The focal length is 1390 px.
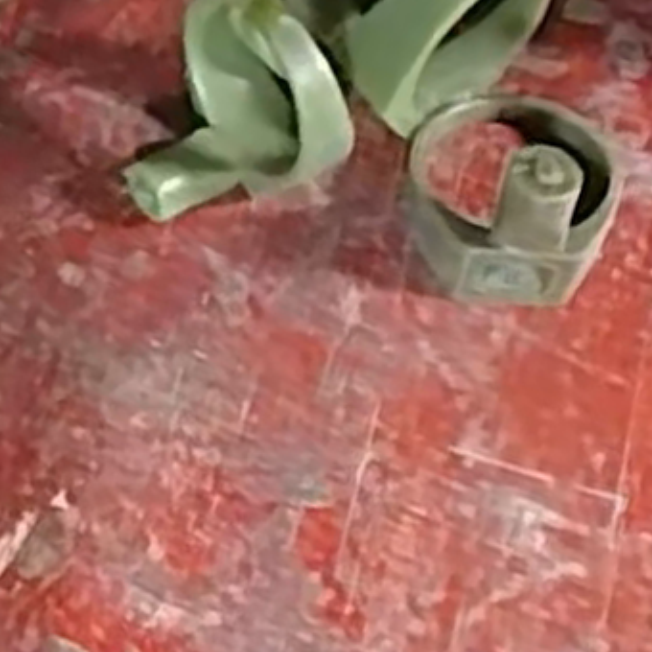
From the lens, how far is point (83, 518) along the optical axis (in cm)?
16.5

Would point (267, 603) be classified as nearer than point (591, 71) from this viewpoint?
Yes

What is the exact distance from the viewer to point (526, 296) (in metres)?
0.175

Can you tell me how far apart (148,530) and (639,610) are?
0.057 meters

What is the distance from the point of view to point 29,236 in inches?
7.00

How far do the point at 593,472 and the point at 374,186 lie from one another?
0.046 metres

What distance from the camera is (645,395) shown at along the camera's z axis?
6.84 inches

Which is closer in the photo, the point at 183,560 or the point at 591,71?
the point at 183,560

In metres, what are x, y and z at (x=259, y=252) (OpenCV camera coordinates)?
(-0.009, -0.010, 0.179)

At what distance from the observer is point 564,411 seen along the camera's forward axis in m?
0.173

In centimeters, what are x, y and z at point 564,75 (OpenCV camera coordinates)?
(3.2, -3.4, 19.0)

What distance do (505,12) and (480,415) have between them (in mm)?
54

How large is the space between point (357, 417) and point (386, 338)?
11mm

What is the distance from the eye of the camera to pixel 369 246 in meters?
0.179

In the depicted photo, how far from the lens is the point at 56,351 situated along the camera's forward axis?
17.2 cm

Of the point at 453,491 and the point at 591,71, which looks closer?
the point at 453,491

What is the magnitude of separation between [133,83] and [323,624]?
0.077m

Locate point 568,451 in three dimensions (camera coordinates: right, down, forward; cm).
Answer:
(2.9, 1.5, 17.1)

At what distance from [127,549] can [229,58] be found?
0.209 feet

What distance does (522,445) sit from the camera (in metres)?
0.171

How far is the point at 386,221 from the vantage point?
0.592 feet
